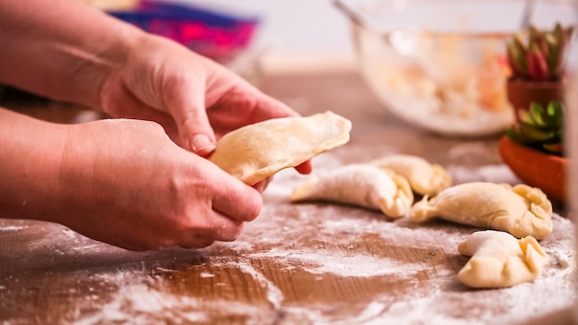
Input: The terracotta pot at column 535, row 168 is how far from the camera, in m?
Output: 0.910
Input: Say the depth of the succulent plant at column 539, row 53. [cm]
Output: 101.2
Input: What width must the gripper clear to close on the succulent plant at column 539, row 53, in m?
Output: 0.065
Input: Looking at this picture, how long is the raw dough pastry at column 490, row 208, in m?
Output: 0.104
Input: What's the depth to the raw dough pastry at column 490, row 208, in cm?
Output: 85.1
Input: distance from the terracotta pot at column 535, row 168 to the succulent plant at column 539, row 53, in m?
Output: 0.147
